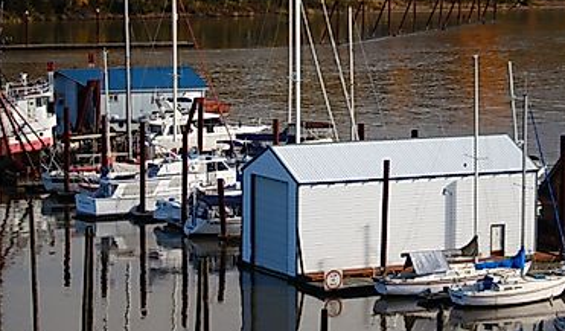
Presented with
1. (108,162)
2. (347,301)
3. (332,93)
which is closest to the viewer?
(347,301)

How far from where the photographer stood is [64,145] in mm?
46029

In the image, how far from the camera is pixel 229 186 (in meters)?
41.6

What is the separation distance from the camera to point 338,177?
34004mm

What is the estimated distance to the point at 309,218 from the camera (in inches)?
1331

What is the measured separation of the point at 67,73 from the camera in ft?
185

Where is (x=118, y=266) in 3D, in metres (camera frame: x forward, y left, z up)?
(37.18, 3.65, -2.23)

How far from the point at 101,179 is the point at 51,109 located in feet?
40.8

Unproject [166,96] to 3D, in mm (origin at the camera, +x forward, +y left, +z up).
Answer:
(54090, 3769, 2236)

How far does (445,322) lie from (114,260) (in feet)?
30.5

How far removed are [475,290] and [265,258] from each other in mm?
5056

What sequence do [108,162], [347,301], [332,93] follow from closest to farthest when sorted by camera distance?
[347,301] < [108,162] < [332,93]

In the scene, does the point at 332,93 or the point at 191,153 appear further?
the point at 332,93

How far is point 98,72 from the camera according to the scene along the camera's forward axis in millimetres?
56148

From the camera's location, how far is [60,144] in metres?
52.3

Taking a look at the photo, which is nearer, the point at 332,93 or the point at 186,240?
the point at 186,240

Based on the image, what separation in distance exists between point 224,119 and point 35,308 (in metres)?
22.0

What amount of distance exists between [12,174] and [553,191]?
1800 centimetres

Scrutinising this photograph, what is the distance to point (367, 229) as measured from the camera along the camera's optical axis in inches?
1352

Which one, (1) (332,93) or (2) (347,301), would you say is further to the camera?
(1) (332,93)

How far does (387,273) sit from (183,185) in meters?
7.43

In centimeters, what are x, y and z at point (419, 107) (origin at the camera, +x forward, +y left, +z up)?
(6187, -513, 216)

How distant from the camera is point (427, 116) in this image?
58982mm
